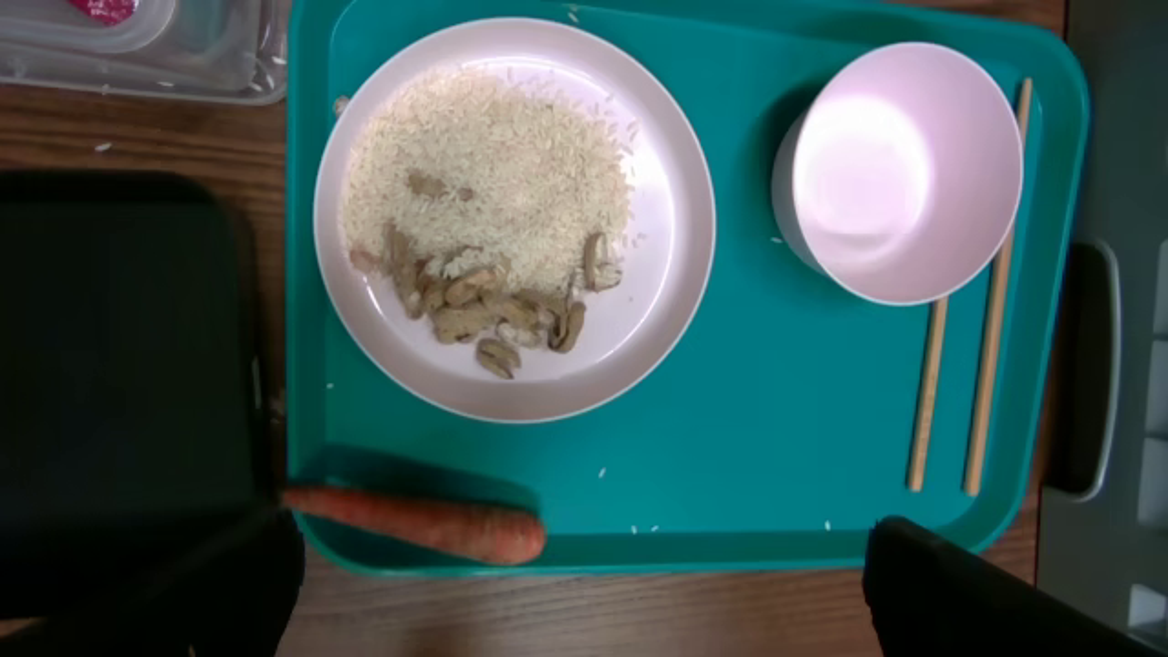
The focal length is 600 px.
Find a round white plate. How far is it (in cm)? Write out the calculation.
Position in the image: (524, 48)
Endpoints: (314, 219), (714, 219)
Apparent size = 714 - 314 = 400 px
Real size ~ 18.5 cm
Distance = focal length * real size / apparent size = 600 * 18.5 / 400 = 27.8 cm
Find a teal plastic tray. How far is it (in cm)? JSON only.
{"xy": [749, 449], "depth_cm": 33.1}
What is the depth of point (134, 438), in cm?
27.9
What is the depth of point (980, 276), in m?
0.338
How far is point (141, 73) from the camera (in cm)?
25.7
